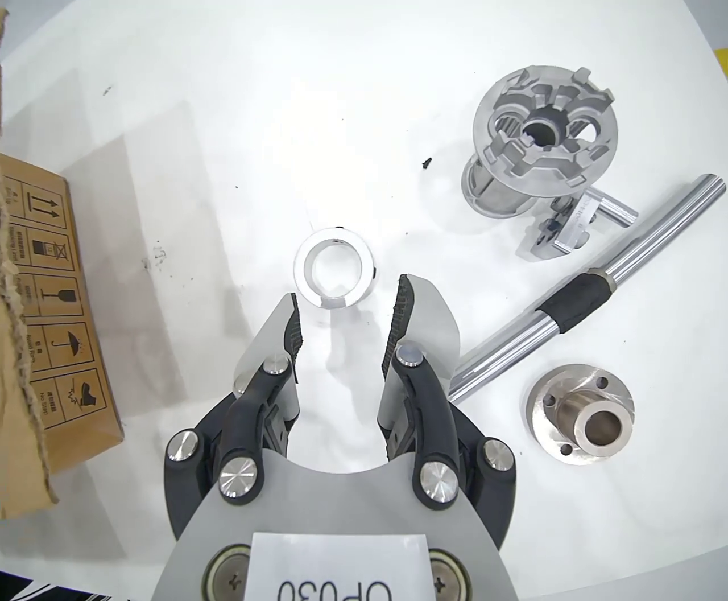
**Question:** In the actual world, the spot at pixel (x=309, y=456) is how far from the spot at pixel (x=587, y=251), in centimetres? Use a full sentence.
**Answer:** The spot at pixel (x=309, y=456) and the spot at pixel (x=587, y=251) are 44.6 cm apart.

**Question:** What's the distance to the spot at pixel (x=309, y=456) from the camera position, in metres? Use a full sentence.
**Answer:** The depth of the spot at pixel (x=309, y=456) is 0.355 m.

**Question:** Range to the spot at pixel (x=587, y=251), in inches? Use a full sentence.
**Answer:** The spot at pixel (x=587, y=251) lies at roughly 12.8 in from the camera.

